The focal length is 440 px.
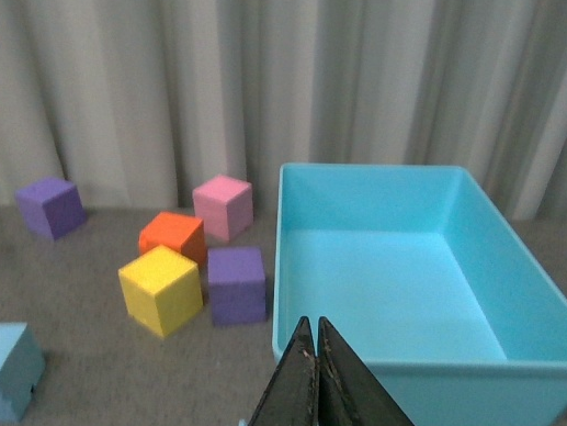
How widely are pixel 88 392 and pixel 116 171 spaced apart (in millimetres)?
357

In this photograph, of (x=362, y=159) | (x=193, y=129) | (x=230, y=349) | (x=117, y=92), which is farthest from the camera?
(x=362, y=159)

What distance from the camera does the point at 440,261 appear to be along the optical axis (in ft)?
1.859

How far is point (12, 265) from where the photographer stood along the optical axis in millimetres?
545

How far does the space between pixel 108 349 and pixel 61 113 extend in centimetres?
36.5

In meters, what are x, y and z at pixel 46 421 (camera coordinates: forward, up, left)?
(0.360, -0.180, 0.205)

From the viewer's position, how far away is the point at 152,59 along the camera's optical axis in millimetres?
581

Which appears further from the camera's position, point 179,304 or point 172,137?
point 172,137

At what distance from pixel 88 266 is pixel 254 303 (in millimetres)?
242

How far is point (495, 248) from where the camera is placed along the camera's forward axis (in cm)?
47.2

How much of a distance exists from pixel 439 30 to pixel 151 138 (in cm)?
41.3

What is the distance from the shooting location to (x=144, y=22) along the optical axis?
21.88 inches

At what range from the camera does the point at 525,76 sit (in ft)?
2.001

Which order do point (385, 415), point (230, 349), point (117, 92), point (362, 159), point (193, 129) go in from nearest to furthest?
point (385, 415)
point (230, 349)
point (117, 92)
point (193, 129)
point (362, 159)

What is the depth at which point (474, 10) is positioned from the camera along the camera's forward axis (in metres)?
0.586

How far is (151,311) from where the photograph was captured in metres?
0.426

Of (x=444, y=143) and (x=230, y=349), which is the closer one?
(x=230, y=349)

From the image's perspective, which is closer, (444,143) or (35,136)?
(35,136)

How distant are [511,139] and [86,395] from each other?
64.6 centimetres

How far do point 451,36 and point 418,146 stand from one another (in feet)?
0.503

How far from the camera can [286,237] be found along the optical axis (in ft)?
1.999

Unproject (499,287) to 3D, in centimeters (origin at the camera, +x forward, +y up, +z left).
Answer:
(45.7, -7.7, -22.4)

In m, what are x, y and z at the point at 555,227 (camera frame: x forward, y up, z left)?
(0.656, -0.022, -0.401)
